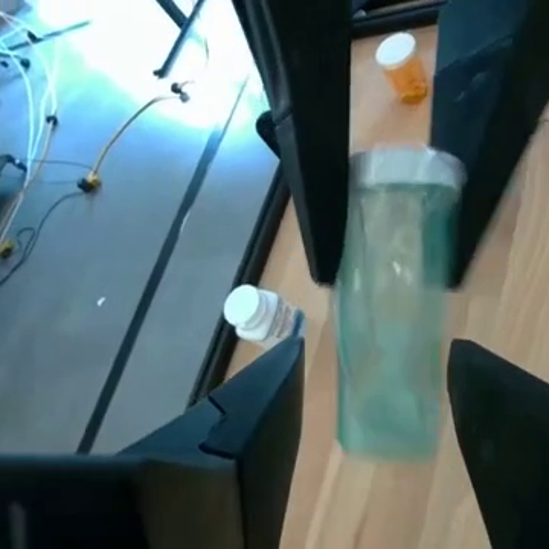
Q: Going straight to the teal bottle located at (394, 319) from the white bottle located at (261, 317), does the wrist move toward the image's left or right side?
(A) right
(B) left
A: A
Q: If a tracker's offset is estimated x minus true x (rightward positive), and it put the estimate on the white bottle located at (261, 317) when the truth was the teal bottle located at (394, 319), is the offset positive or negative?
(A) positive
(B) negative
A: B
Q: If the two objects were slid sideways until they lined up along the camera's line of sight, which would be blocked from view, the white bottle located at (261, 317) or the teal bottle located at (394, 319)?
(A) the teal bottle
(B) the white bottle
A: B
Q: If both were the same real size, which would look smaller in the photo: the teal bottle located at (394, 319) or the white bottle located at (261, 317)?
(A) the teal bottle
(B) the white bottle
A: B
